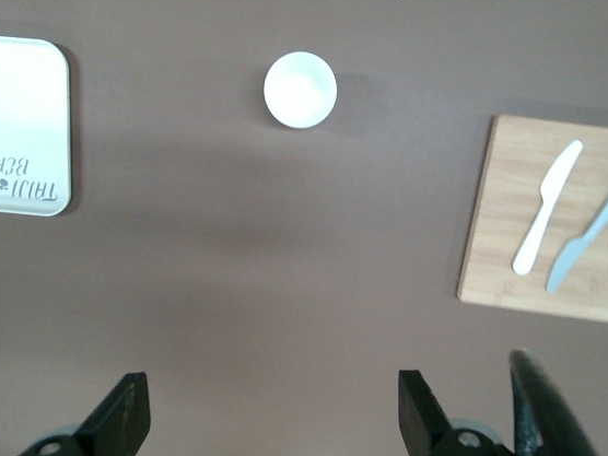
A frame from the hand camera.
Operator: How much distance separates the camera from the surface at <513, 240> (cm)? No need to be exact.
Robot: About 54 cm
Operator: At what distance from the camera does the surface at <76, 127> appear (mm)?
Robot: About 538 mm
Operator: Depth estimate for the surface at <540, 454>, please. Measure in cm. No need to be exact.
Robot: About 9 cm
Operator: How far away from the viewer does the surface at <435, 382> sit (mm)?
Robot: About 592 mm
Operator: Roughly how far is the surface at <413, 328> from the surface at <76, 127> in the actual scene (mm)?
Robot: About 518 mm
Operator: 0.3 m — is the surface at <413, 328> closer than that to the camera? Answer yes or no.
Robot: No
